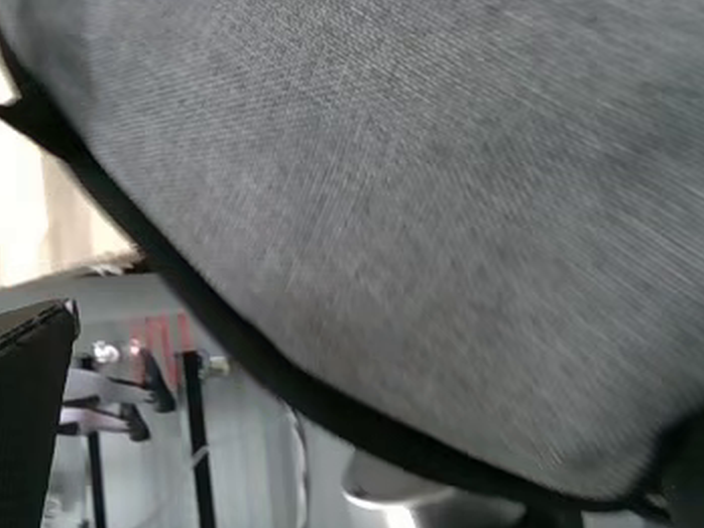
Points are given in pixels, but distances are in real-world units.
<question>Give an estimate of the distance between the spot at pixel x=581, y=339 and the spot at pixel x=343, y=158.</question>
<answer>3.3 centimetres</answer>
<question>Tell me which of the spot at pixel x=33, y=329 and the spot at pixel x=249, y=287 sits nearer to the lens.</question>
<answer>the spot at pixel x=33, y=329</answer>
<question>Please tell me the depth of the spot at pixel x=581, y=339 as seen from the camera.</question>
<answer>8.4 centimetres</answer>
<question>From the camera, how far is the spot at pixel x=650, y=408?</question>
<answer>8.4 centimetres</answer>
